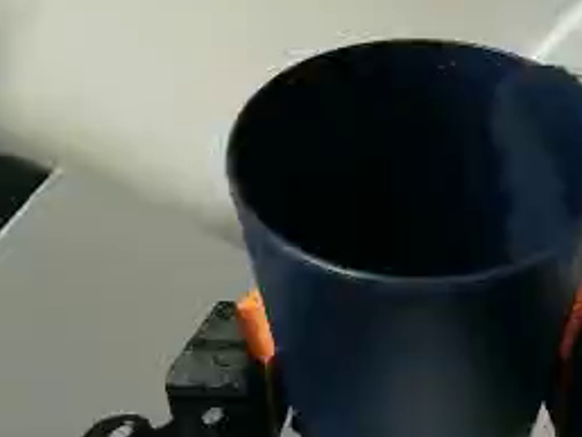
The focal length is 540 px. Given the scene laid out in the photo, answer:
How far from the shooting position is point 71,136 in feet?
1.828

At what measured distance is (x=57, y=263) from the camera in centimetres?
42.2

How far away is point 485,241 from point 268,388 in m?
0.069

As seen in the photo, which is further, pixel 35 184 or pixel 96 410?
pixel 35 184

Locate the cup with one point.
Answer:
(426, 406)

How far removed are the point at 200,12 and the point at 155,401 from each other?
0.953ft

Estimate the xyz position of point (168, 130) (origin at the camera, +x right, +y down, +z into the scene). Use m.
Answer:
(-0.108, -0.083, 0.531)

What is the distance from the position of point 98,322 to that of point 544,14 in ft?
1.297

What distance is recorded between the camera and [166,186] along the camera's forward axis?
578 mm

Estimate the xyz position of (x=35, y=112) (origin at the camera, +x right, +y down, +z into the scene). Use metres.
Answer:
(-0.225, -0.099, 0.546)

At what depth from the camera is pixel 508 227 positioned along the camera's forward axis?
0.138 metres

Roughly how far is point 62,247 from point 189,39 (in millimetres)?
187

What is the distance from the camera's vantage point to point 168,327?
1.435 ft

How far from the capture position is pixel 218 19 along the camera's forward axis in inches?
17.66

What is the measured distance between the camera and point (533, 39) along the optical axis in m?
0.394

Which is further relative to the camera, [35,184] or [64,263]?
[35,184]

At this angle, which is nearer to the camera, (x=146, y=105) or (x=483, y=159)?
(x=483, y=159)

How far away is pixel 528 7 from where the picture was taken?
38.4 centimetres
